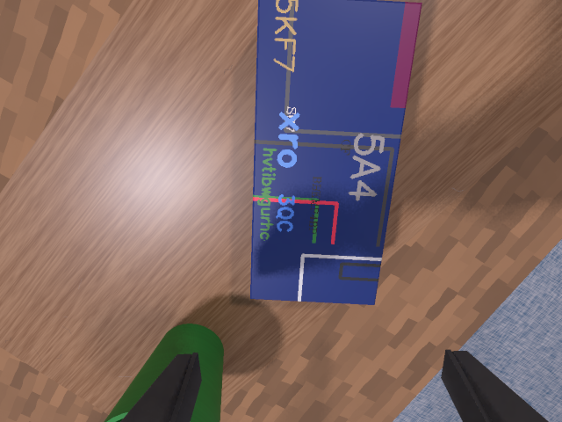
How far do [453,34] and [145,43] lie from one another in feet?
0.600

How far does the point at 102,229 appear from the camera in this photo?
10.21 inches

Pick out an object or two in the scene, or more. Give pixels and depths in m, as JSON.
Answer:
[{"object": "cup", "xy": [164, 353], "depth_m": 0.248}, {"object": "box", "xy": [327, 144], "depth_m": 0.180}]

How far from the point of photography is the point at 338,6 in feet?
0.526

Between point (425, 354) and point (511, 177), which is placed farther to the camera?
point (425, 354)

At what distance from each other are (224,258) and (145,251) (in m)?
0.057

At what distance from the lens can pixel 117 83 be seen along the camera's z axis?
22.7 cm

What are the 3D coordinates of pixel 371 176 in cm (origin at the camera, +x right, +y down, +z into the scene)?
(4.5, -1.8, 18.5)

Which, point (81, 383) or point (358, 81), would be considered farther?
point (81, 383)

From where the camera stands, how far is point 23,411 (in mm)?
317

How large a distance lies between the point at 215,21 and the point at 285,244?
137 millimetres

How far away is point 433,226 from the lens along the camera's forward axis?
0.841ft

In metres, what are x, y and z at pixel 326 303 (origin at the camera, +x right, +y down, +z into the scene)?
(0.034, 0.070, 0.277)

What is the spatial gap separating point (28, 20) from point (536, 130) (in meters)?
0.319

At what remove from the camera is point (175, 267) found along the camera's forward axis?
10.58 inches

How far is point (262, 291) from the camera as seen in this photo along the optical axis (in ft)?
0.681

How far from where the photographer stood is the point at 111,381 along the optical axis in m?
0.304

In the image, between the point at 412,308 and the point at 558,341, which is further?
the point at 558,341
